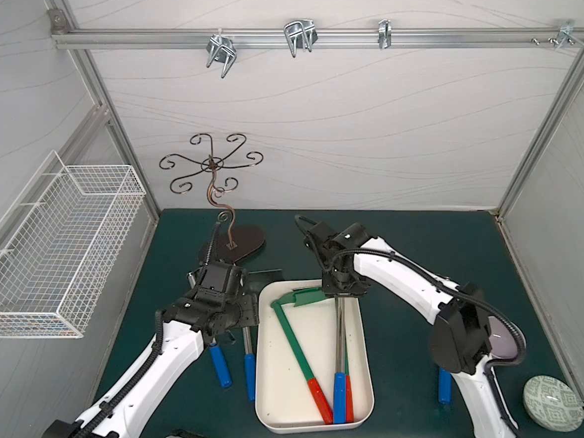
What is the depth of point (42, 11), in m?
0.764
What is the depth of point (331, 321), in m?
0.968
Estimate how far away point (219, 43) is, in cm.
78.9
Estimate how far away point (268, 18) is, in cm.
80.6
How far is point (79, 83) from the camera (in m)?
0.885
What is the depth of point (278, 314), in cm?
97.4
